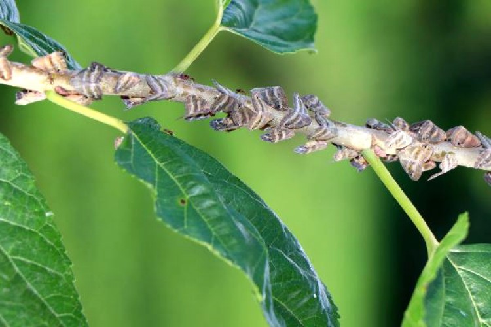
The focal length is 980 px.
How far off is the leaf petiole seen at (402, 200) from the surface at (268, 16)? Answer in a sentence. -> The real-world distance between the surface at (268, 16) and the leaf petiole seen at (402, 200) is approximately 0.062 metres.
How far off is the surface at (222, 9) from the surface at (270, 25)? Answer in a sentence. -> The real-world distance between the surface at (270, 25) and the surface at (222, 9) is approximately 0.020 metres.
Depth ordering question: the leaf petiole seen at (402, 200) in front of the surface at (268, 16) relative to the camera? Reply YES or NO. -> YES
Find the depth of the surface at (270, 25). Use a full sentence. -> The camera's distance to the surface at (270, 25) comes out to 0.230 metres.
